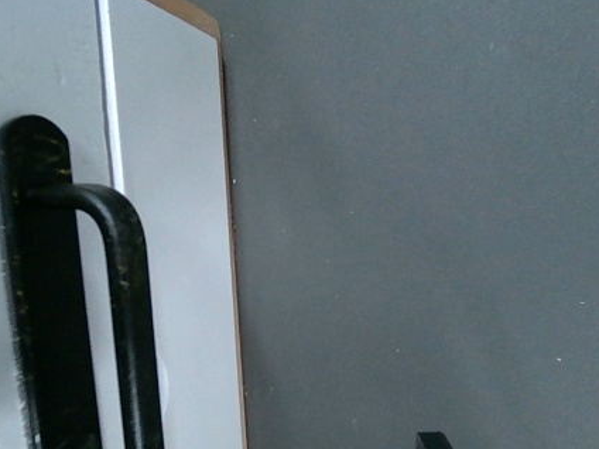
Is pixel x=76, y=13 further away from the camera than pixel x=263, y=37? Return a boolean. False
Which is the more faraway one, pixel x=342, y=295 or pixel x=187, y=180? Pixel x=342, y=295.
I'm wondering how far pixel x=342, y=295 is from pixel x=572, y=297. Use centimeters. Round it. 12 cm.
